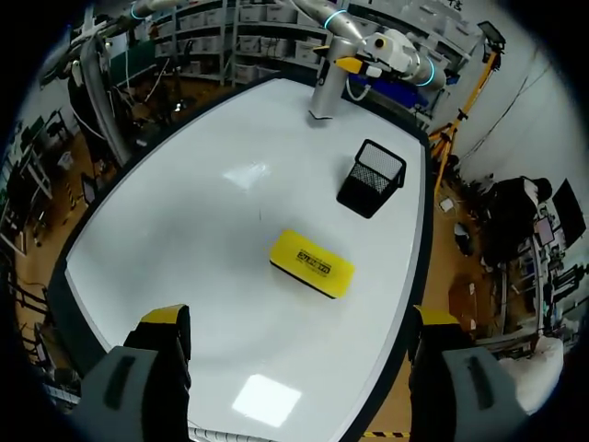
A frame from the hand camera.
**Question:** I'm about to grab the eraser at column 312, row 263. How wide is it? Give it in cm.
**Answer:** Roughly 5.1 cm

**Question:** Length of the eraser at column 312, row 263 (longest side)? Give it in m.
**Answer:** Roughly 0.111 m

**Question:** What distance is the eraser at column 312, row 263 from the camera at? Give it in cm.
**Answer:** Roughly 24.3 cm

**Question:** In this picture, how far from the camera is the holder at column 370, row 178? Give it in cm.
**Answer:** Roughly 25.8 cm

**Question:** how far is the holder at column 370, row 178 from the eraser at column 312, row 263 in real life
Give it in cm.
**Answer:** Roughly 14.4 cm

